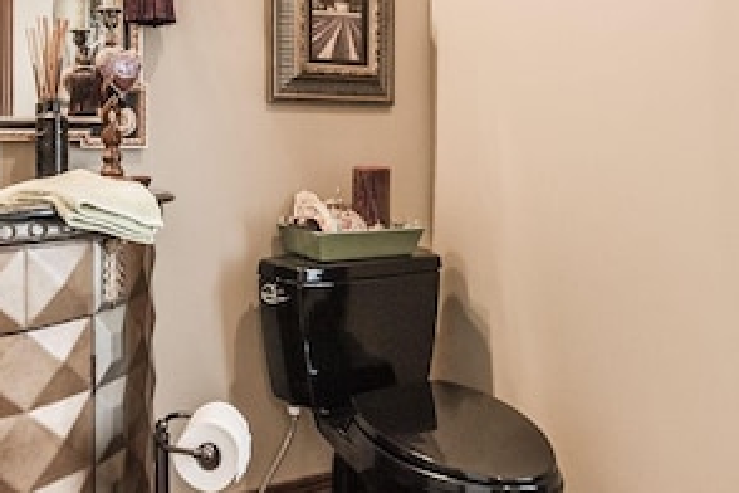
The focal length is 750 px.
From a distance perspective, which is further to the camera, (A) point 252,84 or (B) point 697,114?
(A) point 252,84

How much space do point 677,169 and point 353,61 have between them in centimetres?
95

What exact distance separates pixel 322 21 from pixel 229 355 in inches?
38.6

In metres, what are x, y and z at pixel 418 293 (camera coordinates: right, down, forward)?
(0.12, 0.11, 2.02)

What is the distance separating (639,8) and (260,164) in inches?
41.0

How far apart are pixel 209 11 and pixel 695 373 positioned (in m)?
1.46

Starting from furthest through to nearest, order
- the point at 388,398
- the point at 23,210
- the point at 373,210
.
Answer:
1. the point at 373,210
2. the point at 388,398
3. the point at 23,210

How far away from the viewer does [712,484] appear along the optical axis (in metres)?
1.69

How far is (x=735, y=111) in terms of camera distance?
156 centimetres

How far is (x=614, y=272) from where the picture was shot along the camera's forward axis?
1.85m

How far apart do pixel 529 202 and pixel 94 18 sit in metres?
1.23

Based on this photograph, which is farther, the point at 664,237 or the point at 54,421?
the point at 664,237

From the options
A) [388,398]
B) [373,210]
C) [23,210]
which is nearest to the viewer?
[23,210]

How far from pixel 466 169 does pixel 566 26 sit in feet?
1.74

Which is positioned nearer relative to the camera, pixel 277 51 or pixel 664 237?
pixel 664 237

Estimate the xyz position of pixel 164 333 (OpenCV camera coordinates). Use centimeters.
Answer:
(-54, 22, 195)

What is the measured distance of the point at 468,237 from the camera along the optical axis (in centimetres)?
226

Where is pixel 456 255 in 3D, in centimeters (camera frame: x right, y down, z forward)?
(26, 2, 231)

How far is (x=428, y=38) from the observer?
2.34m

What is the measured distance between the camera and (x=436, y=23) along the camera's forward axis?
7.58 feet

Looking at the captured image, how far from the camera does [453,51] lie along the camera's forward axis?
2.26 metres

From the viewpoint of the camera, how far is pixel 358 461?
5.76ft

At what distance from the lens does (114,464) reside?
1.42m
